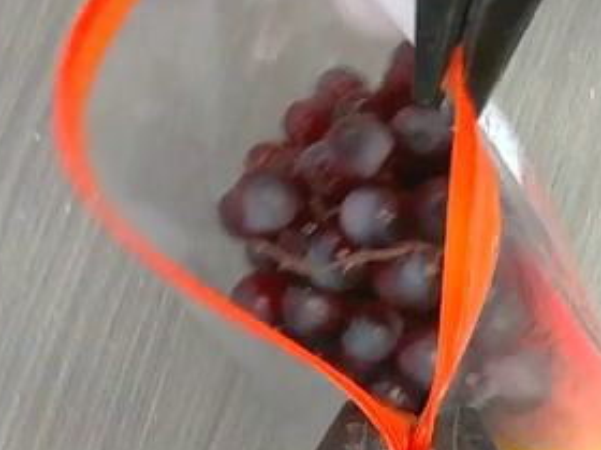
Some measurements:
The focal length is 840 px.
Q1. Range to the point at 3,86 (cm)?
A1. I'd estimate 48.4 centimeters.

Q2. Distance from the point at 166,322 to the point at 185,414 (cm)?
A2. Estimated: 4.9 centimeters.

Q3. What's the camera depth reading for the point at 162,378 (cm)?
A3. Around 43.7 centimeters.

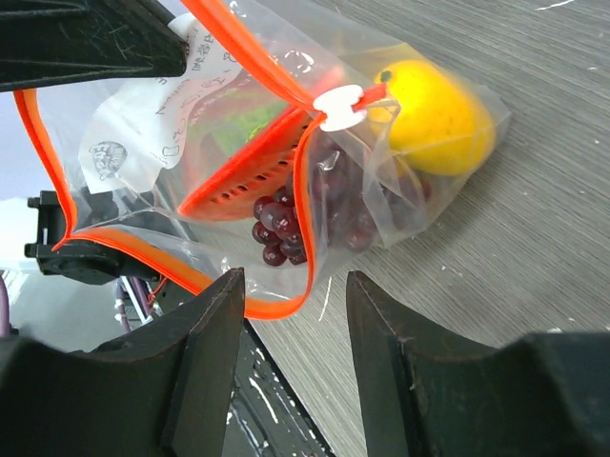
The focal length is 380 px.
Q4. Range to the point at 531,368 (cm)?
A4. I'd estimate 3.7 centimeters.

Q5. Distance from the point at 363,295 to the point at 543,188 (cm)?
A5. Estimated: 21.9 centimeters.

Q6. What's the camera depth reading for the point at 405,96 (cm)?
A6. Around 20.4 centimeters.

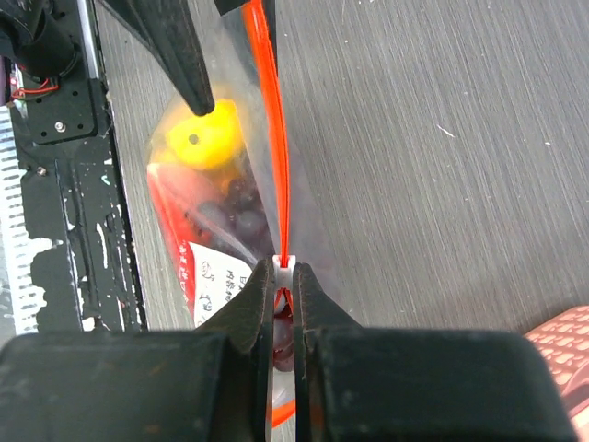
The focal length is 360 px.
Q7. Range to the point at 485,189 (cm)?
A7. I'd estimate 41.4 centimeters.

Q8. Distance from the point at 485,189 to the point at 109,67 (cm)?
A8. Estimated: 46.0 centimeters.

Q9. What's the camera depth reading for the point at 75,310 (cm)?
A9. Around 37.8 centimeters.

